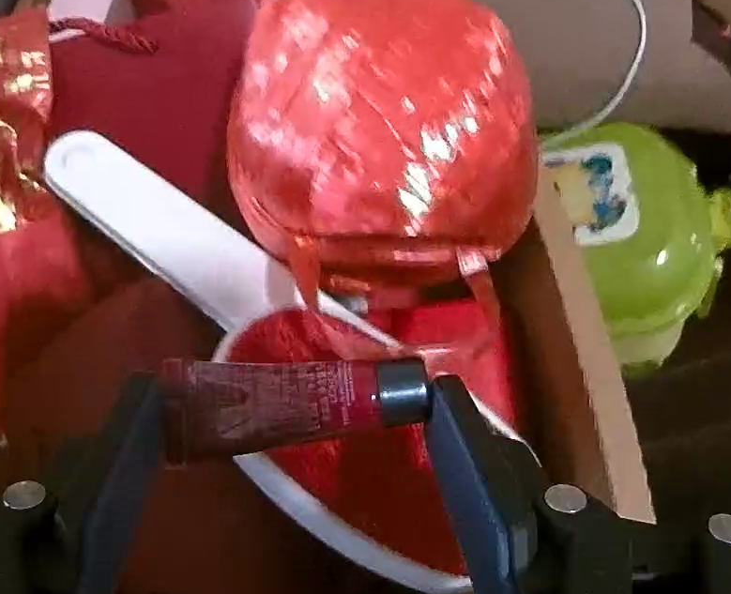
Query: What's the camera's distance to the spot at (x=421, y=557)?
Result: 15.0 cm
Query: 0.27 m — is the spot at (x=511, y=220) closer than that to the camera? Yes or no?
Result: yes
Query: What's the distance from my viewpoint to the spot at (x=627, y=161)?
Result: 45.3 cm
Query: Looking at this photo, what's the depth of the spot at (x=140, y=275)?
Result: 19.5 cm
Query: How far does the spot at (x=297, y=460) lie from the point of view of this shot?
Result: 15.1 cm
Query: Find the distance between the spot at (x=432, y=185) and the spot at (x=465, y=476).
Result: 7.1 cm
